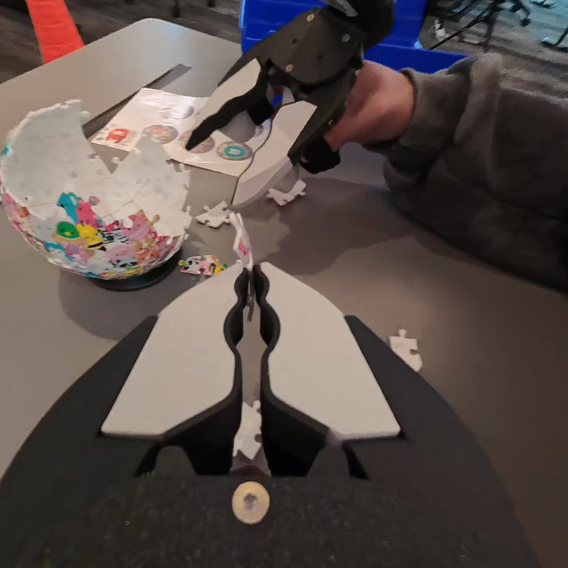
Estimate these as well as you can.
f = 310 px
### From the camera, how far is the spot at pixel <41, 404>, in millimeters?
197 millimeters.

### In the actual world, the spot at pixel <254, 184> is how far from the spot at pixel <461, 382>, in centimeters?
23.0 centimeters.

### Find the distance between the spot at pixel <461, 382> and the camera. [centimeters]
26.4 centimeters.

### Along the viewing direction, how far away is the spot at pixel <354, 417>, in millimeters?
67 millimeters.

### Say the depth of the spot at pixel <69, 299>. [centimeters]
24.2 centimeters.

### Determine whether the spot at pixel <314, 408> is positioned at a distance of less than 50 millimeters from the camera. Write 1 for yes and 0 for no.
0

